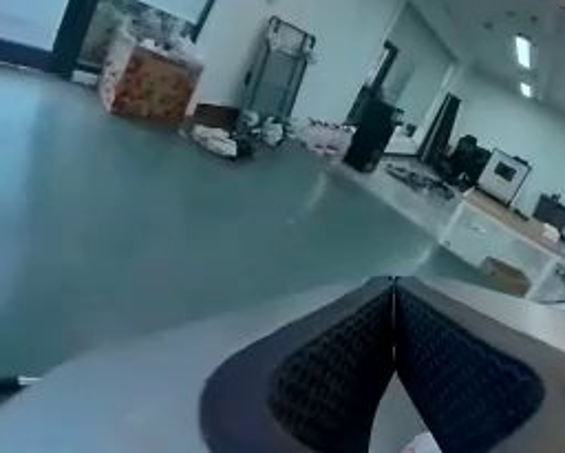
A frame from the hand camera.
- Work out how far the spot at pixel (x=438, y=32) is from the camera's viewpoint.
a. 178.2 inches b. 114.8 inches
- a
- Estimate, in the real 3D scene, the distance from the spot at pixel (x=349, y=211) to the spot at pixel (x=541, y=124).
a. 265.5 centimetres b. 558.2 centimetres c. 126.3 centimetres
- b
